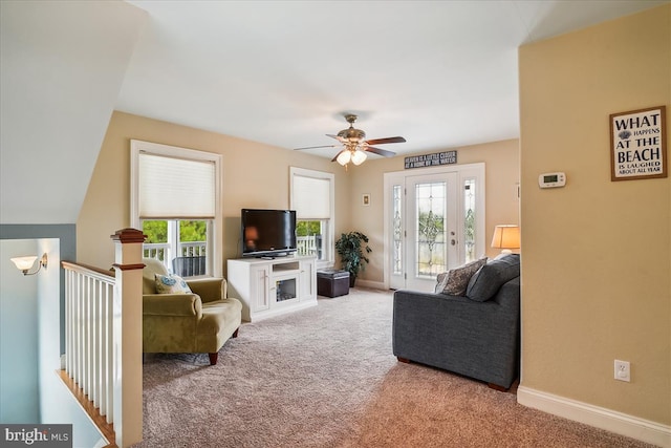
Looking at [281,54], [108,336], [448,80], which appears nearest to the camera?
[108,336]

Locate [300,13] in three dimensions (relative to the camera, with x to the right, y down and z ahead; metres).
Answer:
(-0.21, -1.24, 1.98)

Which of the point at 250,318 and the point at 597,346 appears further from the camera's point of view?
the point at 250,318

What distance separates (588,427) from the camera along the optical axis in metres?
2.06

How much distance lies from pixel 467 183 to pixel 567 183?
10.6 ft

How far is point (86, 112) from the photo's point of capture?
2.37m

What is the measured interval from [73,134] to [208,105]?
1312 millimetres

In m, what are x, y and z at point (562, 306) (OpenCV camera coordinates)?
(1.48, 0.54, 2.19)

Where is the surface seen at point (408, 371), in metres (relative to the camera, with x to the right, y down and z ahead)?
(0.62, 1.25, 2.85)

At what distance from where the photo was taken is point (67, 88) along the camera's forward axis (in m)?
2.18

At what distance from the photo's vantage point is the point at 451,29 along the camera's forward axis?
216cm

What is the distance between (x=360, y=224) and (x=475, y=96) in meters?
3.70

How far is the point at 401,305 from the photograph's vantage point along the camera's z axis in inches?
119

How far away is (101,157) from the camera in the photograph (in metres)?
3.46

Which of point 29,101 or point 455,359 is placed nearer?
point 29,101

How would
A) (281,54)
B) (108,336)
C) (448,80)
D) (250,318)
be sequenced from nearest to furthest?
1. (108,336)
2. (281,54)
3. (448,80)
4. (250,318)

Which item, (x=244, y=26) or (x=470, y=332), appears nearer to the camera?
(x=244, y=26)

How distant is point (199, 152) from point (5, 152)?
2105 millimetres

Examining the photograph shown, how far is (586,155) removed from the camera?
2115mm

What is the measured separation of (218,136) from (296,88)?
6.25 feet

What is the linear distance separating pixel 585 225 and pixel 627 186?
30cm

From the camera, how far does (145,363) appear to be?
307cm

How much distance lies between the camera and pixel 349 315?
4.56 meters
